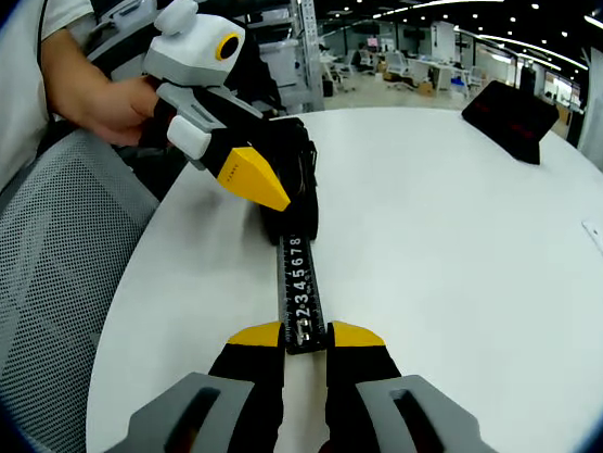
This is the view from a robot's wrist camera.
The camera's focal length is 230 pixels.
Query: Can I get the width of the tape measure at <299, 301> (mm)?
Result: 23 millimetres
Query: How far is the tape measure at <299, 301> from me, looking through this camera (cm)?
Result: 12.2 centimetres
